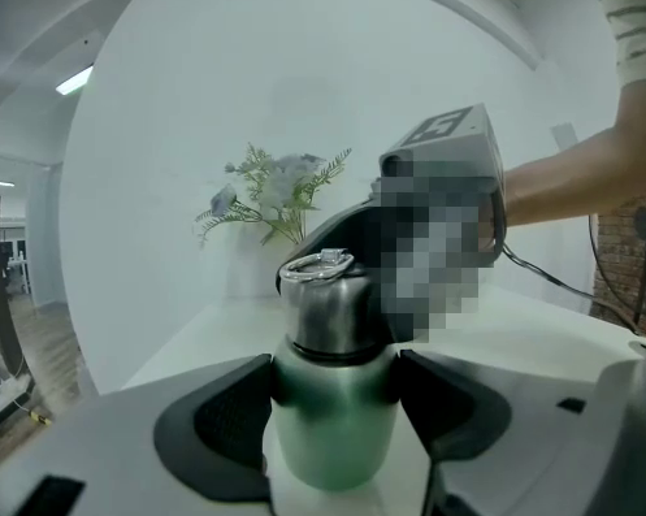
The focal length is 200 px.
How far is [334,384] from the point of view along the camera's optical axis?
8.4 cm

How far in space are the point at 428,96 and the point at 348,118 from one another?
0.30 metres

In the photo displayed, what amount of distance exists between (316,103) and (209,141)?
0.28 metres

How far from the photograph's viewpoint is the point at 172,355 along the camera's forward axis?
0.21m

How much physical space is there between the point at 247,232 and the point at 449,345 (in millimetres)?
448

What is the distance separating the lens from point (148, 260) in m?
0.40

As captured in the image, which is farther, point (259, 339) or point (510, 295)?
point (510, 295)

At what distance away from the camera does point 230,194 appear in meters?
0.31

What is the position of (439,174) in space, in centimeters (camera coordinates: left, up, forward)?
(-7.9, 5.7, 11.6)

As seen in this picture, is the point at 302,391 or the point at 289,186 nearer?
the point at 302,391

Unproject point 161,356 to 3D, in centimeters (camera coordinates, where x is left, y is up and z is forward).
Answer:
(21.9, -13.2, 20.6)

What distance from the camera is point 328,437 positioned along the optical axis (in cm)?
8.5

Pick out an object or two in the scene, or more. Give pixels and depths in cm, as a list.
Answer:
- steel lid (325, 307): 8.4 cm
- pale green bottle (332, 437): 8.4 cm

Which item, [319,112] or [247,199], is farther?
[319,112]

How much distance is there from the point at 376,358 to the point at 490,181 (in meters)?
0.12

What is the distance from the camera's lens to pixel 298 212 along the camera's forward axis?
0.35 m

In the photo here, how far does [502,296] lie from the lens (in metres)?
0.41

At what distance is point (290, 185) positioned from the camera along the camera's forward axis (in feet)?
0.91
